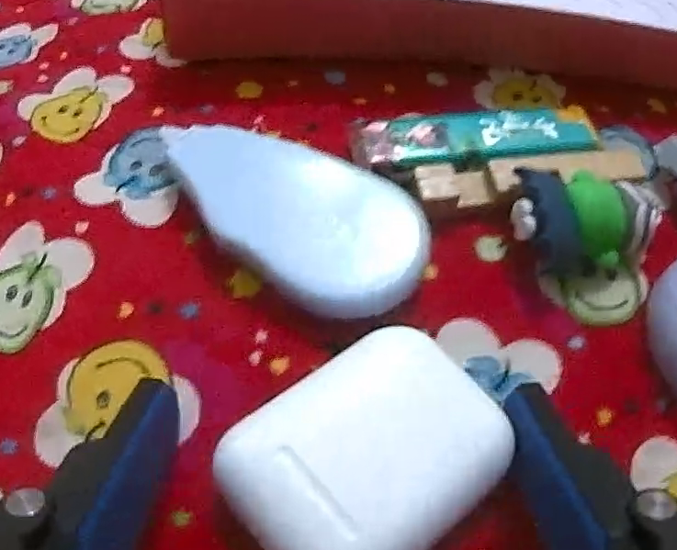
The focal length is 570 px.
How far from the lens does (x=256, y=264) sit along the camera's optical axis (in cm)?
13.4

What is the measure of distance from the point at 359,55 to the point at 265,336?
10.9cm

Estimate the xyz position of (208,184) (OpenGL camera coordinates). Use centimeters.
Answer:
(-3.4, 2.4, -14.4)

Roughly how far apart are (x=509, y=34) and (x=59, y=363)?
175 millimetres

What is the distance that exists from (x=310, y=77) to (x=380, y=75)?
0.98 inches

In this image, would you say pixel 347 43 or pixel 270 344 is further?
pixel 347 43

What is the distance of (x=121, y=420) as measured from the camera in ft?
0.319

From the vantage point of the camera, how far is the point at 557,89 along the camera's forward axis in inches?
7.61

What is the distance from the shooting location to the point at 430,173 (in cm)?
15.1

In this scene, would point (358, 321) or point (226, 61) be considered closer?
point (358, 321)

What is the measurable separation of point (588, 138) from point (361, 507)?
0.437 feet

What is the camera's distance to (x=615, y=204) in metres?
0.140

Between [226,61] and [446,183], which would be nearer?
[446,183]

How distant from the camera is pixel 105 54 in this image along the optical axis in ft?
0.623

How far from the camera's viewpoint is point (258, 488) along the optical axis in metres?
0.093

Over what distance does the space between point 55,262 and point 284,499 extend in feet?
0.310

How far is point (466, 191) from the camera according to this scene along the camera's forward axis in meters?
0.153

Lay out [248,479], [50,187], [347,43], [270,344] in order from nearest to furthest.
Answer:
1. [248,479]
2. [270,344]
3. [50,187]
4. [347,43]

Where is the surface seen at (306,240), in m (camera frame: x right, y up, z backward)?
(-0.008, 0.008, -0.135)

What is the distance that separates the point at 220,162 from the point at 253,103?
0.040 metres

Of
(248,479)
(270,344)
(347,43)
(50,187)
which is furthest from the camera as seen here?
(347,43)

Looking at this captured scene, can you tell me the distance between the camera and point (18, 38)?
197 mm

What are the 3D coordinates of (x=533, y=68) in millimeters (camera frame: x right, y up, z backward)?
(74, 77, -194)
